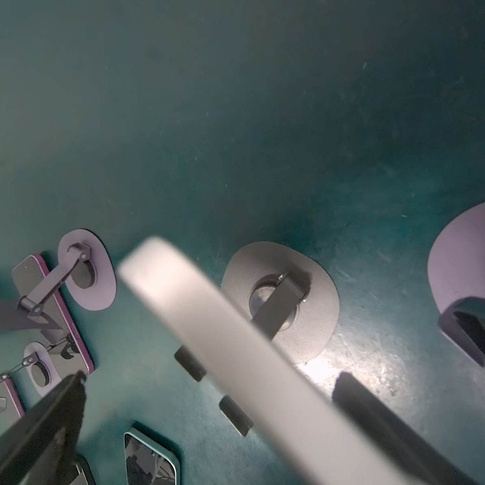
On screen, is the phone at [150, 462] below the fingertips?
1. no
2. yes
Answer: 2
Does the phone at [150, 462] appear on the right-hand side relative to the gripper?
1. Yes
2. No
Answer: 2
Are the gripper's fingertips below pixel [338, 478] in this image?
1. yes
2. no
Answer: 2
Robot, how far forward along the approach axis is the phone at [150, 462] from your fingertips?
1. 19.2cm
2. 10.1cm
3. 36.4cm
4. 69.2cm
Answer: 2
